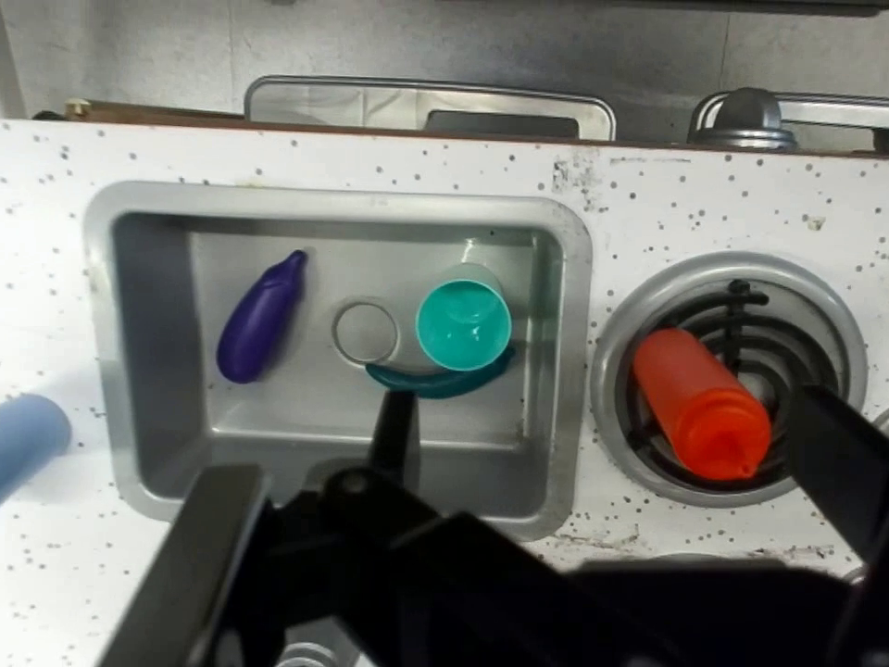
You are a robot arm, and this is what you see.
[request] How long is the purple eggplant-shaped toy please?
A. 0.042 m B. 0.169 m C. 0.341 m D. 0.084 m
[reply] D
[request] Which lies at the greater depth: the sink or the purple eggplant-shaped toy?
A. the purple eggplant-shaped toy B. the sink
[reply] A
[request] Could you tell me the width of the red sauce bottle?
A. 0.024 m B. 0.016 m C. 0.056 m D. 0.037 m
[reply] D
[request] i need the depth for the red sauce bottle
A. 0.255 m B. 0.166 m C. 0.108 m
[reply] A
